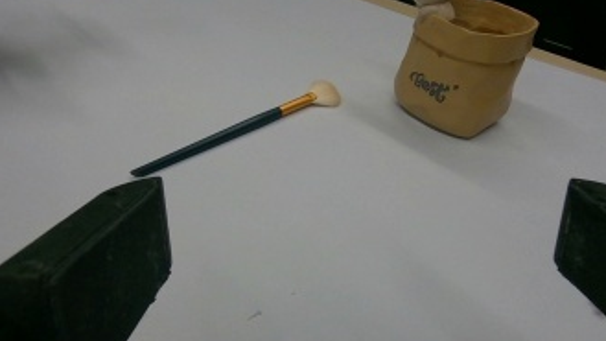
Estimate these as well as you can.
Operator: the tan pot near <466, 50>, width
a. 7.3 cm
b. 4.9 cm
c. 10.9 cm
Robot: a. 7.3 cm
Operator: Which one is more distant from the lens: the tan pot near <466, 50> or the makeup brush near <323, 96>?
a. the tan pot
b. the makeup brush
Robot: b. the makeup brush
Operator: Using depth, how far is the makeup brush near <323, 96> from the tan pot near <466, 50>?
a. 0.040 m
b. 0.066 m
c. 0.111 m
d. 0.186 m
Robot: c. 0.111 m
